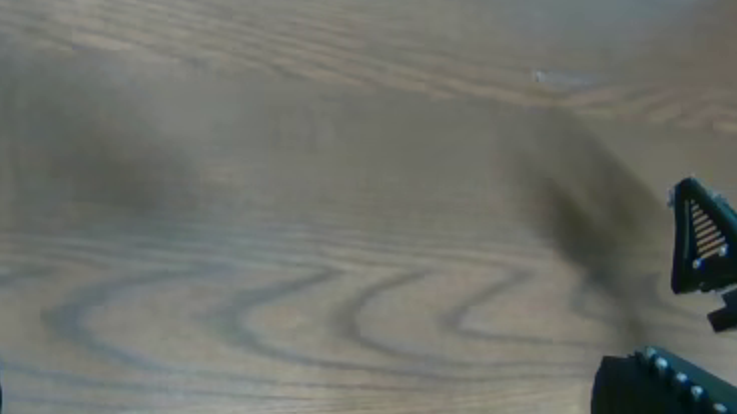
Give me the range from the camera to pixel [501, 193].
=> Estimated at 0.642 m.
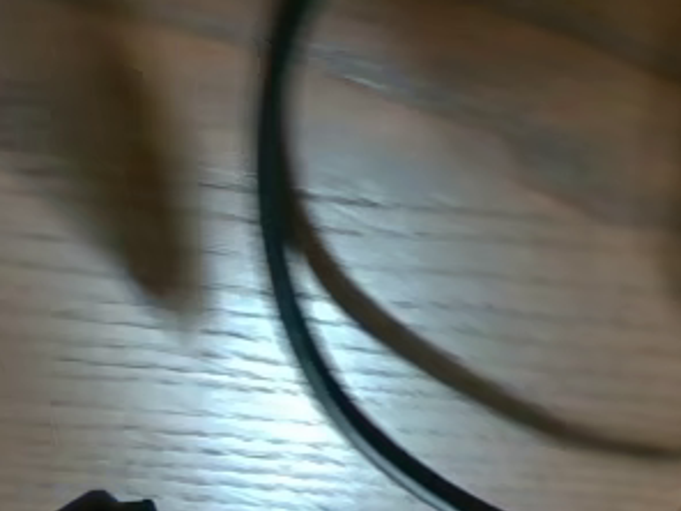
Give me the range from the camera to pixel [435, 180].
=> Estimated at 0.104 m.
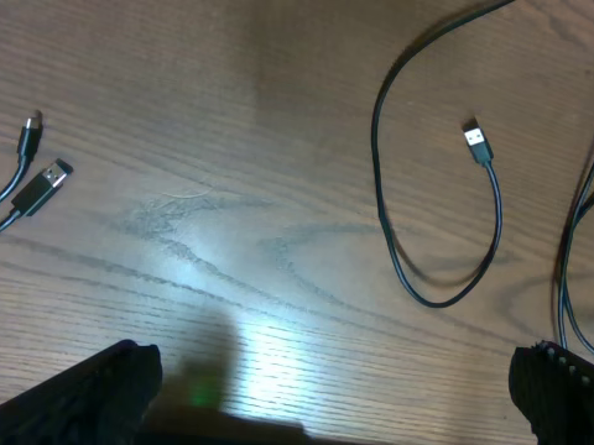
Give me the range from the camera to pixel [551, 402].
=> Estimated at 0.084 m.
